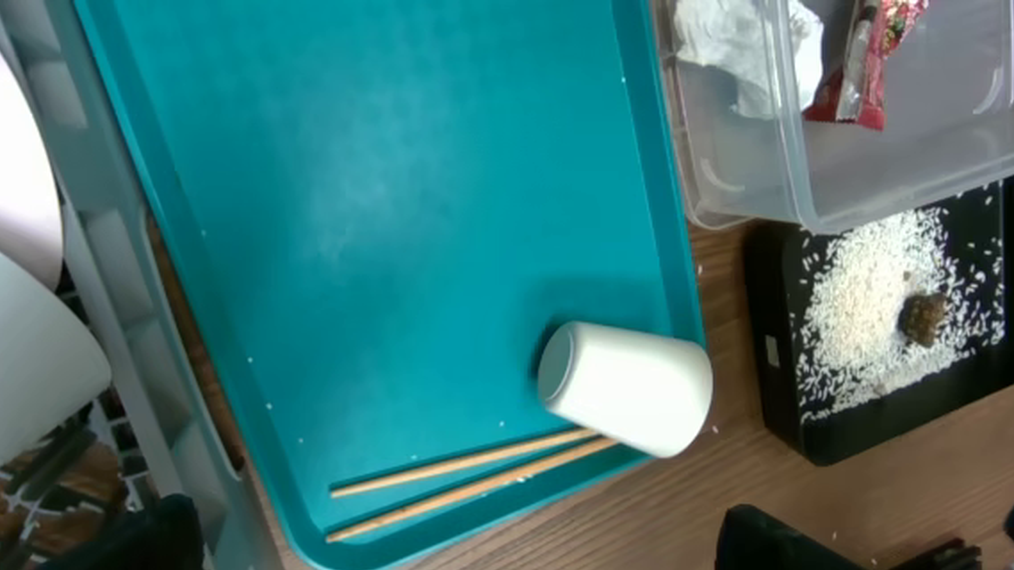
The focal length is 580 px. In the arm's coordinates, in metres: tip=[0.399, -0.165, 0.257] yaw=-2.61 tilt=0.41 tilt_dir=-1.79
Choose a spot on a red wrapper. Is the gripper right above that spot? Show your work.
Red wrapper: at (870, 88)
Where the gripper would land: (334, 308)
Gap right in the image: about 0.335 m
Gap up in the image: about 0.140 m
Image right, in the arm's axes = (cos(yaw), sin(yaw)) = (cos(-2.61), sin(-2.61)) = (-0.862, -0.507)
Image up, in the arm's axes = (-sin(yaw), cos(yaw)) = (0.507, -0.862)
Move = gap right * image right + gap up * image up = 0.335 * (-0.862, -0.507) + 0.140 * (0.507, -0.862) = (-0.218, -0.291) m
Goal = tip + move = (0.399, -0.165) + (-0.218, -0.291) = (0.181, -0.456) m
Distance to move = sqrt((-0.218)^2 + (-0.291)^2) = 0.364 m
Lined up (within 0.02 m)? 0.364 >= 0.02, so no
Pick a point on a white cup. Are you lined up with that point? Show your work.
White cup: at (624, 380)
Where the gripper would land: (334, 308)
Gap right in the image: about 0.157 m
Gap up in the image: about -0.038 m
Image right, in the arm's axes = (cos(yaw), sin(yaw)) = (cos(-2.61), sin(-2.61)) = (-0.862, -0.507)
Image up, in the arm's axes = (-sin(yaw), cos(yaw)) = (0.507, -0.862)
Move = gap right * image right + gap up * image up = 0.157 * (-0.862, -0.507) + (-0.038) * (0.507, -0.862) = (-0.155, -0.047) m
Goal = tip + move = (0.399, -0.165) + (-0.155, -0.047) = (0.244, -0.212) m
Distance to move = sqrt((-0.155)^2 + (-0.047)^2) = 0.162 m
Lined up (within 0.02 m)? 0.162 >= 0.02, so no
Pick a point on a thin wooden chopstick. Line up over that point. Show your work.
Thin wooden chopstick: at (449, 497)
Where the gripper would land: (334, 308)
Gap right in the image: about 0.070 m
Gap up in the image: about -0.127 m
Image right, in the arm's axes = (cos(yaw), sin(yaw)) = (cos(-2.61), sin(-2.61)) = (-0.862, -0.507)
Image up, in the arm's axes = (-sin(yaw), cos(yaw)) = (0.507, -0.862)
Move = gap right * image right + gap up * image up = 0.070 * (-0.862, -0.507) + (-0.127) * (0.507, -0.862) = (-0.125, 0.074) m
Goal = tip + move = (0.399, -0.165) + (-0.125, 0.074) = (0.274, -0.091) m
Distance to move = sqrt((-0.125)^2 + 0.074^2) = 0.145 m
Lined up already (within 0.02 m)? 0.145 >= 0.02, so no
